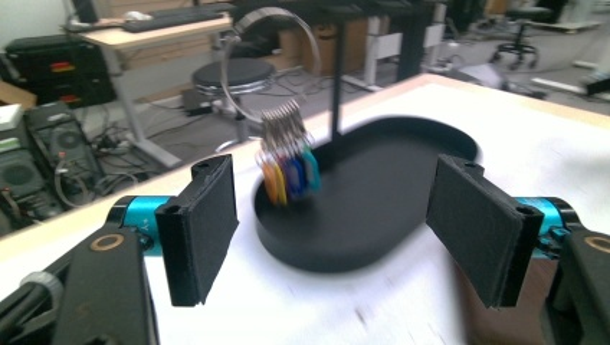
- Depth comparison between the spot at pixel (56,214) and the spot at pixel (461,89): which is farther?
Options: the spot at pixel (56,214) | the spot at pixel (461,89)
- the spot at pixel (56,214)
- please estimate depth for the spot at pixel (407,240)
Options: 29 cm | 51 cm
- 29 cm
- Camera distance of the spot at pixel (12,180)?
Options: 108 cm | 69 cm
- 108 cm
